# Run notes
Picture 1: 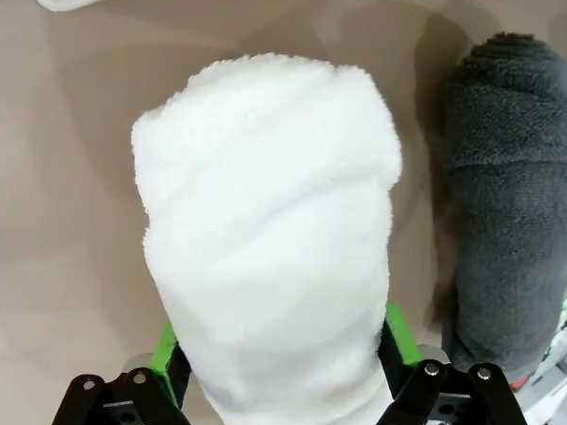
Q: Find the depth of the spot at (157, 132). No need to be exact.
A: The depth is 78 millimeters.
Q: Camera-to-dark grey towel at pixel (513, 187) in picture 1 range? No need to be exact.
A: Somewhere near 123 millimeters.
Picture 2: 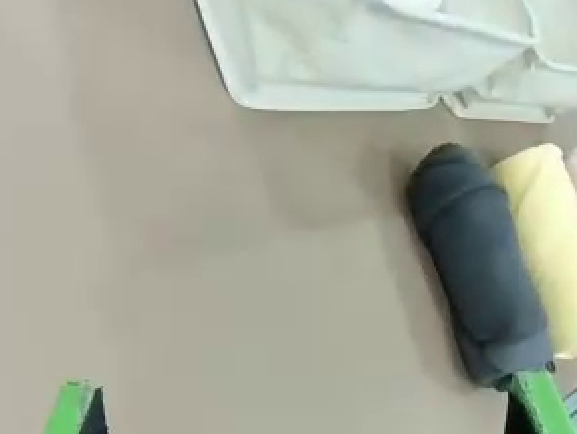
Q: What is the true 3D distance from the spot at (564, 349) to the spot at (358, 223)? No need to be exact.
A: 293 millimeters
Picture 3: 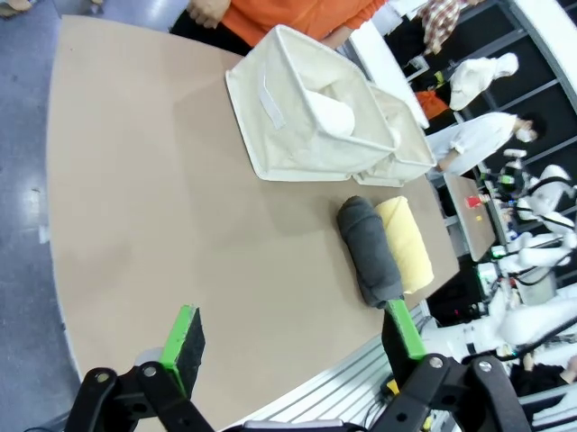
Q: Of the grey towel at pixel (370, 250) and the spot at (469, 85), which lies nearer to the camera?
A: Should be the grey towel at pixel (370, 250).
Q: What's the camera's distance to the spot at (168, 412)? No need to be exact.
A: Somewhere near 75 millimeters.
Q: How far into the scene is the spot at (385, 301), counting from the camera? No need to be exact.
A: The depth is 561 millimeters.
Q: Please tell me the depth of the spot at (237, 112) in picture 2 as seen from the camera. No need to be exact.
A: Its depth is about 506 millimeters.
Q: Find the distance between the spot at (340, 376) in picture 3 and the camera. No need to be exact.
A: Depth: 681 millimeters.
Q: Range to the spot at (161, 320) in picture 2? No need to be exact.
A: 402 millimeters from the camera.
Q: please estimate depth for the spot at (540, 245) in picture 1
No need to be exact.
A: It's 126 millimeters away.
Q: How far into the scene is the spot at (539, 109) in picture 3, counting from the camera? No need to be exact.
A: About 3209 millimeters.
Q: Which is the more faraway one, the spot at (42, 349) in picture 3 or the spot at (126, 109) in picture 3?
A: The spot at (42, 349) in picture 3, it's more distant.
